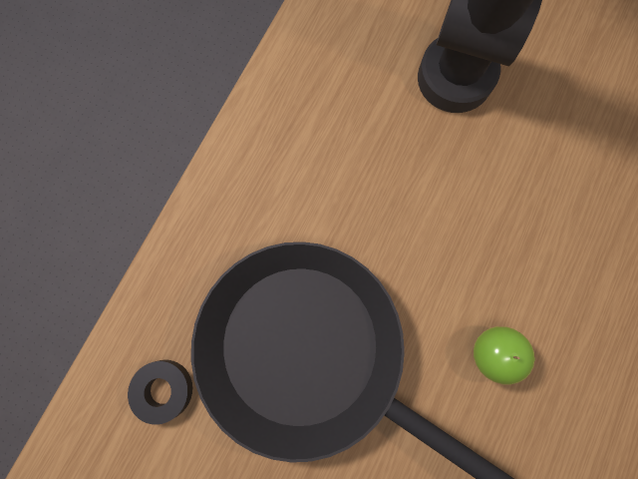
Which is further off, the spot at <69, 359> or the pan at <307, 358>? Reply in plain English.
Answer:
Comparing how far the spot at <69, 359> and the pan at <307, 358> are from the camera, the farther is the spot at <69, 359>.
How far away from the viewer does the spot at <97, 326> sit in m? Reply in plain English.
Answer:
The spot at <97, 326> is at a depth of 0.528 meters.
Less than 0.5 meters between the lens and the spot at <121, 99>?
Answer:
no
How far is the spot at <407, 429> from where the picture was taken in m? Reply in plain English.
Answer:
The spot at <407, 429> sits 0.456 meters from the camera.
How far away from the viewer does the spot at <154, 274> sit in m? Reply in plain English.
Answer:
The spot at <154, 274> appears at a camera distance of 0.539 meters.
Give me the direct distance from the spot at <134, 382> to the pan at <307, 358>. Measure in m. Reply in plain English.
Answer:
The estimated distance from the pan at <307, 358> to the spot at <134, 382> is 0.205 meters.
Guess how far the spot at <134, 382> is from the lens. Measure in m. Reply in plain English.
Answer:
The distance from the camera to the spot at <134, 382> is 0.496 meters.
